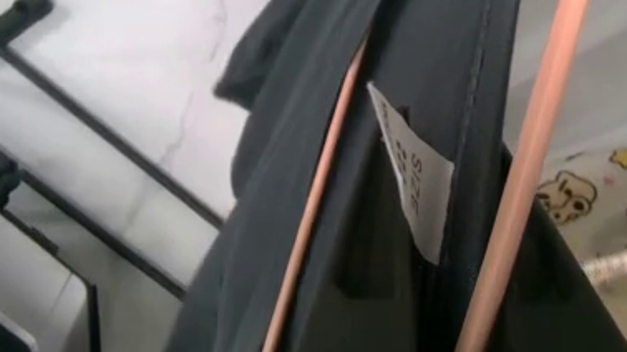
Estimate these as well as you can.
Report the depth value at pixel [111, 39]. The depth is 110.0 cm.
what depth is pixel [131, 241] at The camera is 103.6 cm from pixel [131, 241].
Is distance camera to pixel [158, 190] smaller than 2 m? Yes
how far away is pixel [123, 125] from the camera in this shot Looks like 107.2 cm.
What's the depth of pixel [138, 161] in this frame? Estimated at 106.0 cm.
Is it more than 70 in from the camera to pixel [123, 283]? No
